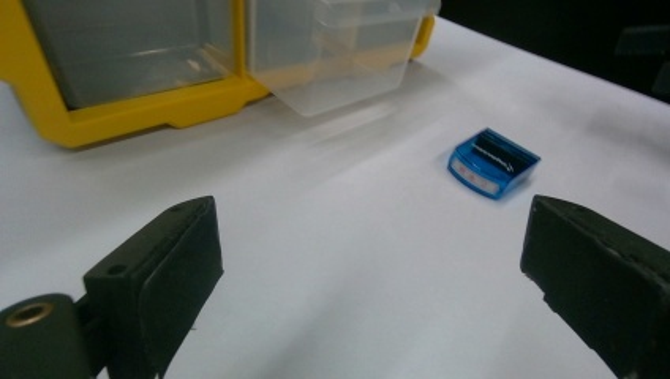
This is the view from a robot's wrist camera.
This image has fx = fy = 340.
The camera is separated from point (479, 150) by 10in.
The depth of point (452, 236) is 9in.
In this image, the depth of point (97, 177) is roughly 8in.
